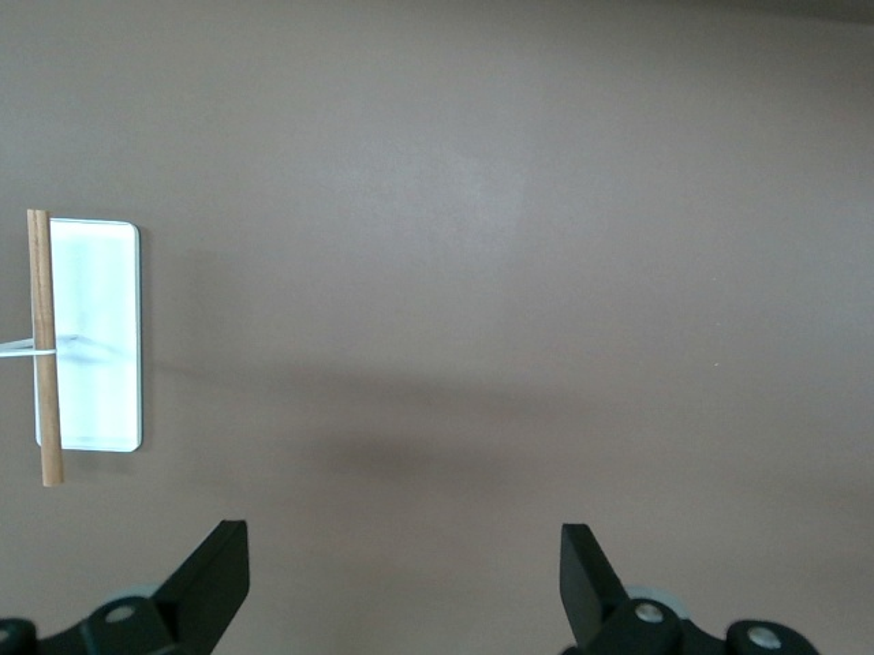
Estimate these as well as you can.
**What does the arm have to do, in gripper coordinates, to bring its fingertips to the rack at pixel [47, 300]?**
32.0 centimeters left, 6.5 centimeters up and 28.1 centimeters forward

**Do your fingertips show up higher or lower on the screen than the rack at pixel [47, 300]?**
lower

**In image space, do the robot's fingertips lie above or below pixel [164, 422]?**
below

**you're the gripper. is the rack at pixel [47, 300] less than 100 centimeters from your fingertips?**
yep

